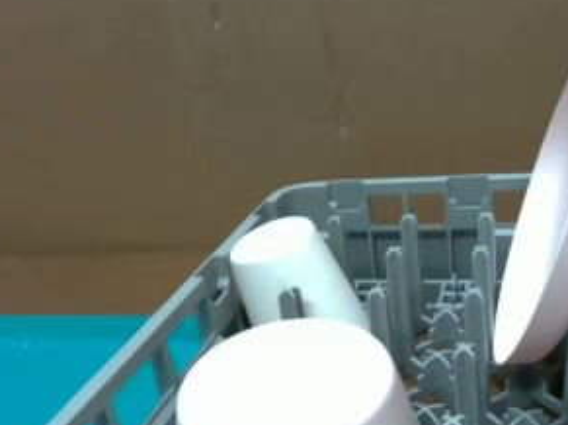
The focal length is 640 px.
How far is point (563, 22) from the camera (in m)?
0.518
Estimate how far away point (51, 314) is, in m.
0.541
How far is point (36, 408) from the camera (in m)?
0.439
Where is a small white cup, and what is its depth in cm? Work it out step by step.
Position in the image: (280, 256)
Edge pixels: (245, 310), (336, 265)
Span in the image = √((336 − 245)² + (310 − 265)²) = 102 px
Real span ≈ 6.1 cm
Depth = focal length × real span / span in the image = 640 × 6.1 / 102 = 38.3 cm
